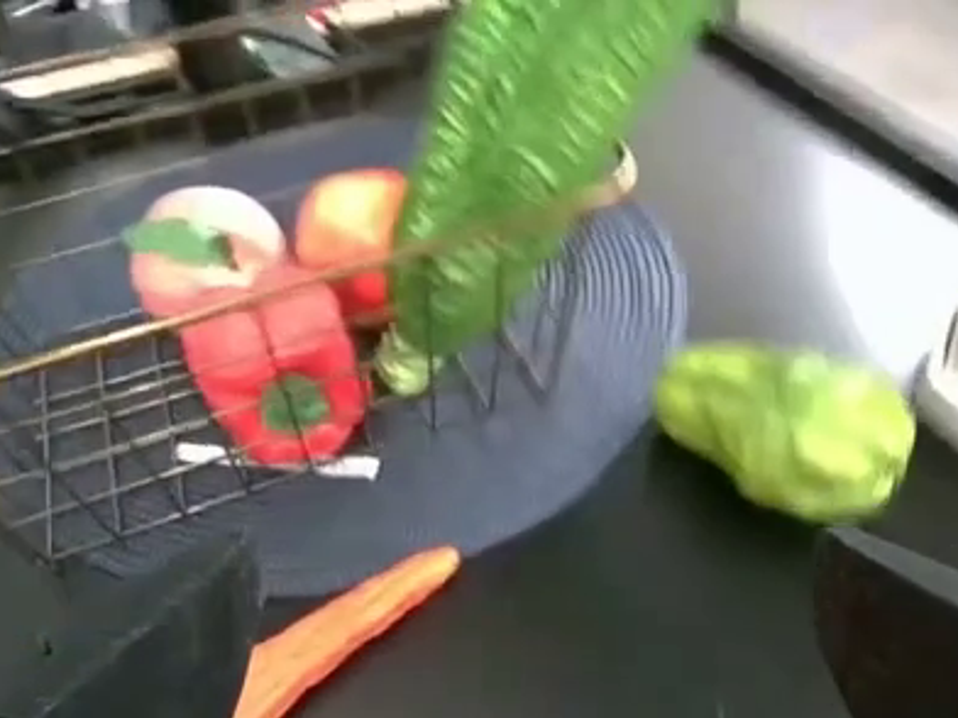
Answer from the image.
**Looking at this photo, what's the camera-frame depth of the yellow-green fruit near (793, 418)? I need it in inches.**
11.5 inches from the camera.

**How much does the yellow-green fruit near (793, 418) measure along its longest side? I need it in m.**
0.098 meters.

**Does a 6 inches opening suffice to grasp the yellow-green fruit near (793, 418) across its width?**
yes

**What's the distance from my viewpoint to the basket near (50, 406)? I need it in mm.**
394 millimeters or so.

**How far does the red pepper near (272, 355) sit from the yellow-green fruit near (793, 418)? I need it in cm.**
It comes to 19.8 centimeters.

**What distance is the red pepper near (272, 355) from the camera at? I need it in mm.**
About 307 millimeters.

